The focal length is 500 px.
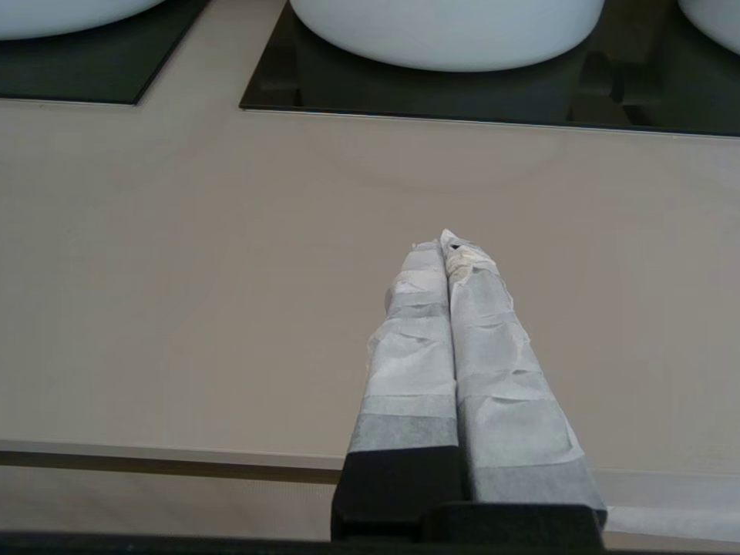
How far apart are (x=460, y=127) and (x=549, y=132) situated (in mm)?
68

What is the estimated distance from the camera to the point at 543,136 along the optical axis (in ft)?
1.201

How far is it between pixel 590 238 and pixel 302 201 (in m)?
0.187

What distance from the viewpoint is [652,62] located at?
42.0 centimetres

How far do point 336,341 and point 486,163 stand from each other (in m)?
0.175

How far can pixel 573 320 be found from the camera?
0.268 meters

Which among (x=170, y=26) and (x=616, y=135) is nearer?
(x=616, y=135)

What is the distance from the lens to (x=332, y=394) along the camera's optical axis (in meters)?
0.249

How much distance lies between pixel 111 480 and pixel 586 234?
29.2 cm

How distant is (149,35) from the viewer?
1.540 feet

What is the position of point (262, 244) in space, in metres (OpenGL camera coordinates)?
(-0.066, 0.020, -0.312)

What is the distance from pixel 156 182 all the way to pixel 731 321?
37.1 centimetres

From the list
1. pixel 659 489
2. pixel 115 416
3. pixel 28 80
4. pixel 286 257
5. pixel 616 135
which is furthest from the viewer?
pixel 28 80

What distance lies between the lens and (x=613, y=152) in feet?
1.156

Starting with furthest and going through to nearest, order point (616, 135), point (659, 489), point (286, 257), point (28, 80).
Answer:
point (28, 80)
point (616, 135)
point (286, 257)
point (659, 489)

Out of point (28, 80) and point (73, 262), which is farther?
point (28, 80)

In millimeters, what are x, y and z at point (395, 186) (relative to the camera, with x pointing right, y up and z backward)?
(18, 62, -339)

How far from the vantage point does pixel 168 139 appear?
379 mm

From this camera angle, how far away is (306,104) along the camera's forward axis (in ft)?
1.304

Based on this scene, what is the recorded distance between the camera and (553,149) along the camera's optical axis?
357mm

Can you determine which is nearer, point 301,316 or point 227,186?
point 301,316

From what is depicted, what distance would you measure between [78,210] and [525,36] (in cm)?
35.4

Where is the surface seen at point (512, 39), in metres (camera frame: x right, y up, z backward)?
(0.115, 0.192, -0.392)
